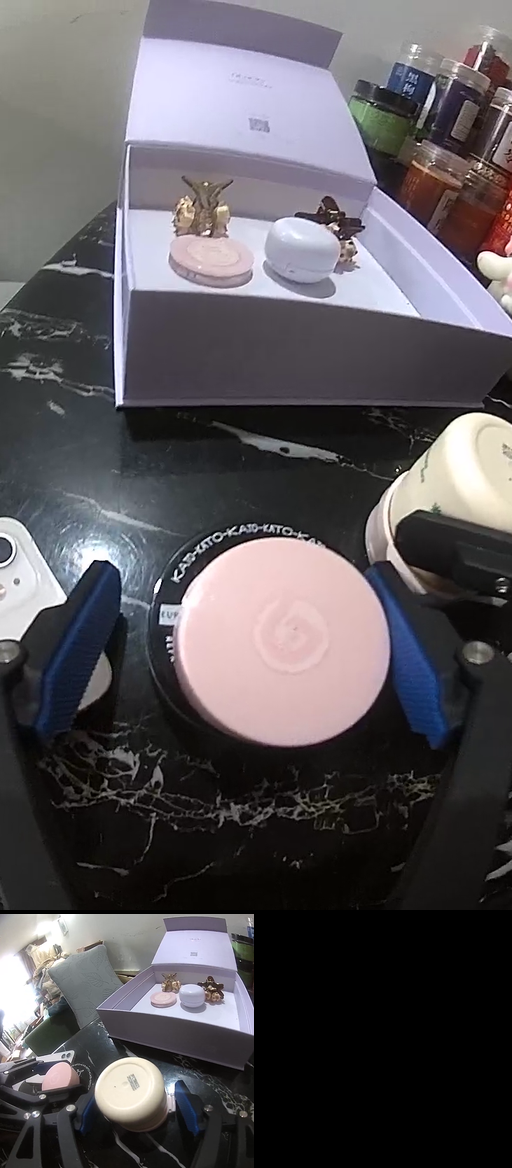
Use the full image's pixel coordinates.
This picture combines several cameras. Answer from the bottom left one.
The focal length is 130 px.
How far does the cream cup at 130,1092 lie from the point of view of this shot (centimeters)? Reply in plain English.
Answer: Along the camera's viewing axis, the cream cup at 130,1092 is 8.0 centimetres out.
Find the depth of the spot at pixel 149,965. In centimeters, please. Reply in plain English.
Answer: The distance between the camera and the spot at pixel 149,965 comes out to 68.8 centimetres.
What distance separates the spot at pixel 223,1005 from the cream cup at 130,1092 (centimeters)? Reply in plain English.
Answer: The spot at pixel 223,1005 and the cream cup at 130,1092 are 24.6 centimetres apart.
